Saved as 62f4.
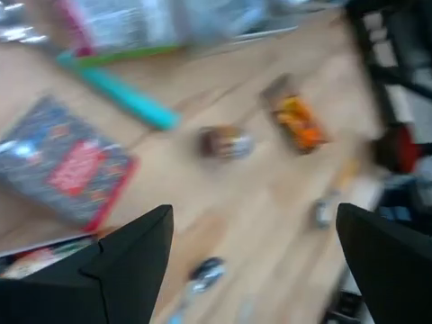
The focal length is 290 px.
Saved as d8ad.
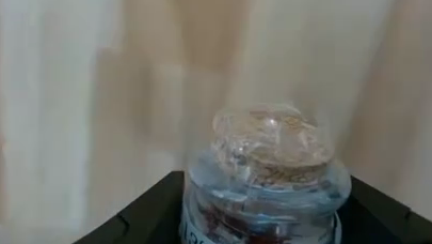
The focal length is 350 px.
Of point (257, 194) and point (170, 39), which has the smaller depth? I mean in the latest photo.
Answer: point (257, 194)
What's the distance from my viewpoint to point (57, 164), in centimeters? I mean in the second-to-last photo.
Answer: 19.5 centimetres
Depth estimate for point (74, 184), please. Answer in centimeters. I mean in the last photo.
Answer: 12.1 centimetres
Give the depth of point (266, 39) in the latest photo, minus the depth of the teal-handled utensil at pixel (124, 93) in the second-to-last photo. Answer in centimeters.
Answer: -15.5 centimetres
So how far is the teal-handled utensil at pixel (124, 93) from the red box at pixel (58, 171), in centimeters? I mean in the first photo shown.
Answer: 9.7 centimetres
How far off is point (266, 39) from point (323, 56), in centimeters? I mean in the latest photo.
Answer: 2.0 centimetres
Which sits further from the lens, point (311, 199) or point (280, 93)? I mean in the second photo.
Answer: point (280, 93)
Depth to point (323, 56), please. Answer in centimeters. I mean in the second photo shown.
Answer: 11.2 centimetres
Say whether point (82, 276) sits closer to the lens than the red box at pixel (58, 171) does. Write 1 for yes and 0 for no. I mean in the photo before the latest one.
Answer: 1
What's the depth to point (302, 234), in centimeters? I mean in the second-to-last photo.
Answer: 42.6 centimetres
